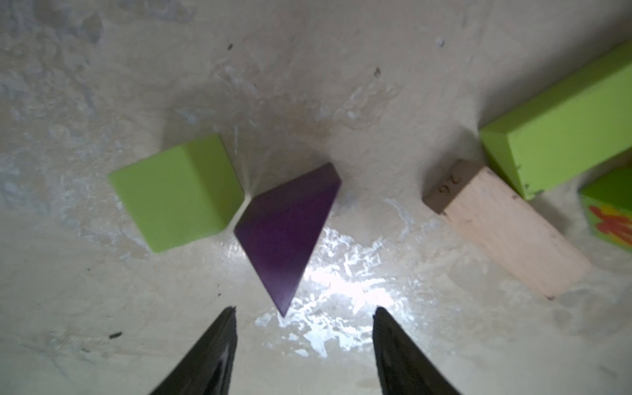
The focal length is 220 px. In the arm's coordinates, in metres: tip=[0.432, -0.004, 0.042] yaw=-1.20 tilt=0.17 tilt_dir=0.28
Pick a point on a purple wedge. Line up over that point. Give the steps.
Purple wedge: pixel (287, 232)
Spot straight below the gripper: (305, 278)
Gap right in the image ≈ -0.006 m
Gap up in the image ≈ 0.041 m
Image right, in the arm's axes = (cos(yaw), sin(yaw)) = (cos(-1.20), sin(-1.20)) = (0.362, -0.932)
Image up, in the arm's axes = (-sin(yaw), cos(yaw)) = (0.932, 0.362)
Move = gap right × image right + gap up × image up = -0.006 × (0.362, -0.932) + 0.041 × (0.932, 0.362) = (0.036, 0.020) m
Goal = tip + move = (0.432, -0.004) + (0.036, 0.020) = (0.468, 0.016) m
Distance to move = √(0.036² + 0.020²) = 0.041 m
Already lined up (within 0.02 m)? 0.041 ≥ 0.02, so no
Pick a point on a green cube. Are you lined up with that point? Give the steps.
Green cube: pixel (178, 191)
Spot straight below the gripper: (305, 278)
Gap right in the image ≈ -0.041 m
Gap up in the image ≈ 0.056 m
Image right, in the arm's axes = (cos(yaw), sin(yaw)) = (cos(-1.20), sin(-1.20)) = (0.362, -0.932)
Image up, in the arm's axes = (-sin(yaw), cos(yaw)) = (0.932, 0.362)
Move = gap right × image right + gap up × image up = -0.041 × (0.362, -0.932) + 0.056 × (0.932, 0.362) = (0.037, 0.058) m
Goal = tip + move = (0.432, -0.004) + (0.037, 0.058) = (0.469, 0.054) m
Distance to move = √(0.037² + 0.058²) = 0.069 m
Lined up (within 0.02 m)? 0.069 ≥ 0.02, so no
